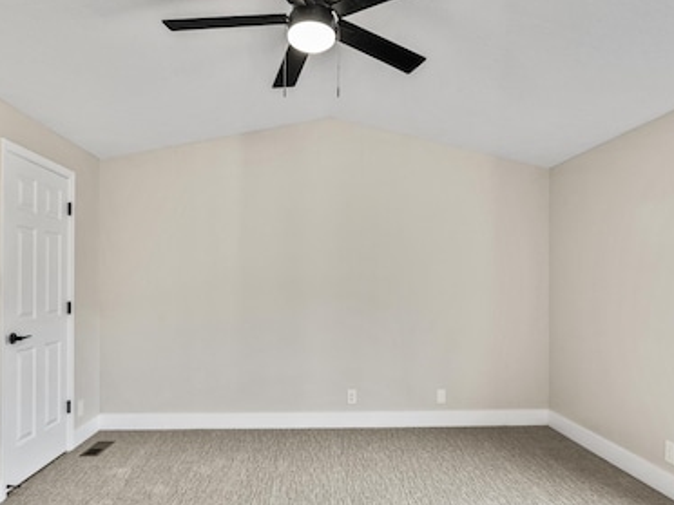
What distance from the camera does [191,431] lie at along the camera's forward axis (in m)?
4.05

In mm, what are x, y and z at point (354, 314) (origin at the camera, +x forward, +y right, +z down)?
(4299, 150, 558)

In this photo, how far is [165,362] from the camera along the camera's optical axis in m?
4.18

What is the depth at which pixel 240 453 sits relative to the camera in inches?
139

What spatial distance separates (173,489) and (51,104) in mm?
2504

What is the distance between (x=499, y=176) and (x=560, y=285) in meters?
1.10

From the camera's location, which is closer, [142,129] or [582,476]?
[582,476]

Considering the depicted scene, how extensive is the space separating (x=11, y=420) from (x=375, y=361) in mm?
2710

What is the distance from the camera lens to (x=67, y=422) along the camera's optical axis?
3575 millimetres

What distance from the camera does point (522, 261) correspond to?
446 cm

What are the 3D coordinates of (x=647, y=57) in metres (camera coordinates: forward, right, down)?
(2.55, 1.54, -0.96)

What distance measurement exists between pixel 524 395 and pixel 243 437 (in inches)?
98.7

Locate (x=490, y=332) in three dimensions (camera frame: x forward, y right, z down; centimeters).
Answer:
(437, 137, 73)

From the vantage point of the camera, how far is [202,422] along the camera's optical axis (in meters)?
4.14

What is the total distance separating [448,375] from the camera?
14.1 ft

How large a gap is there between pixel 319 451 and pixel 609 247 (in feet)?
8.52

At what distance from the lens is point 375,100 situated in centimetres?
382

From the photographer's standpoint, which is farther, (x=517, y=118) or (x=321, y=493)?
(x=517, y=118)

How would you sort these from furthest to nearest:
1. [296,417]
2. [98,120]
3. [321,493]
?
1. [296,417]
2. [98,120]
3. [321,493]

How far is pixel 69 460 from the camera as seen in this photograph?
11.1 ft

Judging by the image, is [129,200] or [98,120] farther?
[129,200]

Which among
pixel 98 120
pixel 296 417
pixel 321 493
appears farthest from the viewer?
pixel 296 417

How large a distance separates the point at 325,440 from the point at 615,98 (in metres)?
3.10
